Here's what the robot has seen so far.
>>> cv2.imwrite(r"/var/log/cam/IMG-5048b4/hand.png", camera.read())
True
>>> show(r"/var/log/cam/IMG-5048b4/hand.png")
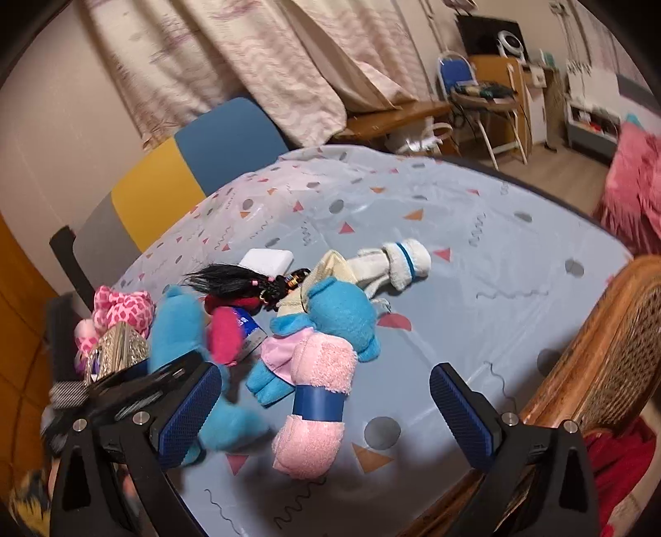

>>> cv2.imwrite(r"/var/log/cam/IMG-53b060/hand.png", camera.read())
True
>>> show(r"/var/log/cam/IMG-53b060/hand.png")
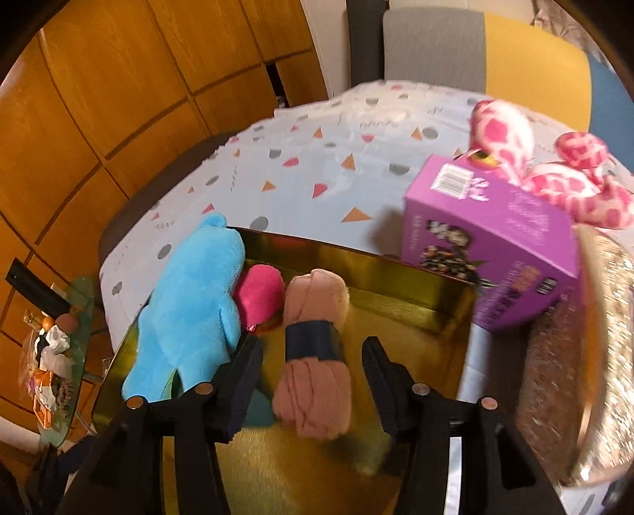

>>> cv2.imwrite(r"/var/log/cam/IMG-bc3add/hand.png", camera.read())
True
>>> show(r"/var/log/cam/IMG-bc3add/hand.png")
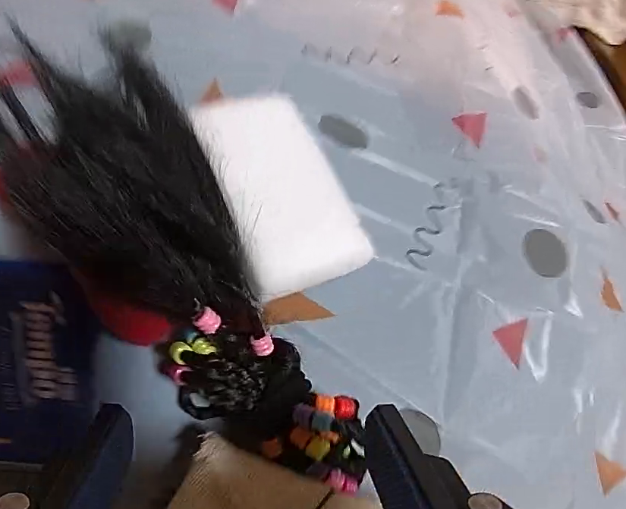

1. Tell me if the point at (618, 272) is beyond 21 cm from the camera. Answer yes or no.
Yes.
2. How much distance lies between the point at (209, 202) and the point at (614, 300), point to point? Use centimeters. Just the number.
30.5
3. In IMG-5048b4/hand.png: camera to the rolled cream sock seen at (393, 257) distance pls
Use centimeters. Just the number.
27.1
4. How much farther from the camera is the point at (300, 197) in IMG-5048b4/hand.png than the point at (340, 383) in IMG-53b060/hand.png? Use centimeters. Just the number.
34.8
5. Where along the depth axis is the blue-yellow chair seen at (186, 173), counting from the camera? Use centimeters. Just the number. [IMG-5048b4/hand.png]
81.8
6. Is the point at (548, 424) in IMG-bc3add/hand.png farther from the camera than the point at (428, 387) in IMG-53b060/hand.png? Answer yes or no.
Yes.
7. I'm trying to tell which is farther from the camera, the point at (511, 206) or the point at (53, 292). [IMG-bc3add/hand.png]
point at (511, 206)
